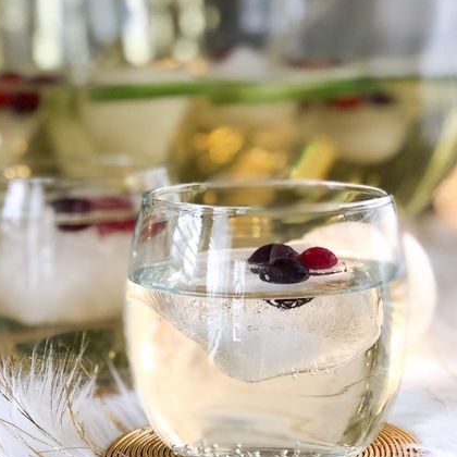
Q1. Using depth, how far is the large ice cube located at <276, 330> from the stemless wine glass located at <267, 320>, in millimetres?
A1. 4 mm

Q2. Who's closer to the camera, point <20, 192> or the stemless wine glass located at <267, 320>?
A2. The stemless wine glass located at <267, 320>

Q3. From the camera, how far is the large ice cube located at <276, 330>, in millimetres?
A3. 526 mm

Q4. Which of the two, point <229, 263> or point <248, 38>, is further from the camera?
A4. Point <248, 38>

Q5. how far is it point <20, 192> to point <248, 38>
Answer in millimetres.
A5. 187 mm

Q6. How far do you reckon point <229, 263> is from point <330, 356>, in millimetres?
A6. 42 mm

Q7. Please tell me the depth of point <330, 356> as seen from the camera. Answer in millimetres.
A7. 530 mm

